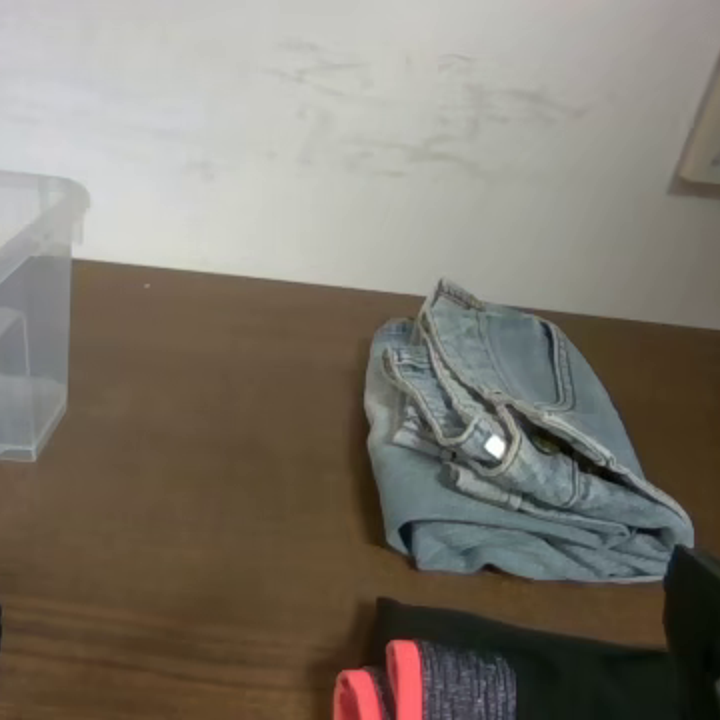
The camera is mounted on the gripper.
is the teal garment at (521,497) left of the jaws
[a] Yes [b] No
[b] No
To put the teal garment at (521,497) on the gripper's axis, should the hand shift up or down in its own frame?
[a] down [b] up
[a] down
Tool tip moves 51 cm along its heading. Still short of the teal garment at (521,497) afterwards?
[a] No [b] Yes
[a] No
